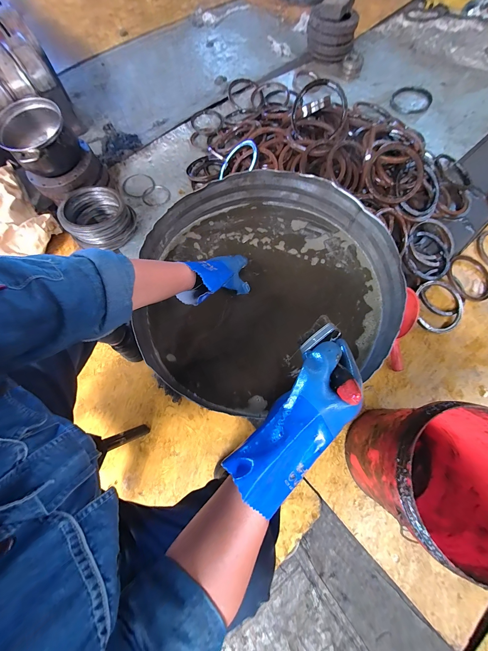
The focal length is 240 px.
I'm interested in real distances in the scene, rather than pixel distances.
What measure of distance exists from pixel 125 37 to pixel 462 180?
81.33 inches

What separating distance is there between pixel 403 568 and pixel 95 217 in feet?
4.997

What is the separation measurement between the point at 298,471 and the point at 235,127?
4.202ft

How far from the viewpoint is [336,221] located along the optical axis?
0.629 meters

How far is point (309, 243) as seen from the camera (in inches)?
24.49

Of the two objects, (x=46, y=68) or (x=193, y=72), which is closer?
(x=46, y=68)

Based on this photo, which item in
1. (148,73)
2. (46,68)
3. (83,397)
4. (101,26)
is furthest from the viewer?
(101,26)

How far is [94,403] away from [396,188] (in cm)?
129.5

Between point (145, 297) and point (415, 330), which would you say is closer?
point (145, 297)

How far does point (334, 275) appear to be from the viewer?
0.599 meters

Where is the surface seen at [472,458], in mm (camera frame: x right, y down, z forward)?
(585, 340, 621)

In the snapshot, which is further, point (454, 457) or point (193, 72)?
point (193, 72)

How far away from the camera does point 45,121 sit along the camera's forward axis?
87.2cm

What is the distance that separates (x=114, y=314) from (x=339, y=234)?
0.571m

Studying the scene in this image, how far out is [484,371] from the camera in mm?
828

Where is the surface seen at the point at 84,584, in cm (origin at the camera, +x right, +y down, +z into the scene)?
(-12.7, 20.7, 19.4)

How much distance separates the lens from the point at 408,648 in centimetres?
58.2

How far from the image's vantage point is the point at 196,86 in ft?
4.209

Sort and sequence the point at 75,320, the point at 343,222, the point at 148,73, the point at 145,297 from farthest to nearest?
the point at 148,73
the point at 343,222
the point at 145,297
the point at 75,320

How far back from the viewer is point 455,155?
3.595ft

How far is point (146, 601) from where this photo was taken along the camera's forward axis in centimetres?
23.7

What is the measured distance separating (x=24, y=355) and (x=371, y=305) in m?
0.624

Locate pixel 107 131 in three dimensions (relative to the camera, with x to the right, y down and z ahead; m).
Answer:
(-0.659, -0.938, 1.173)
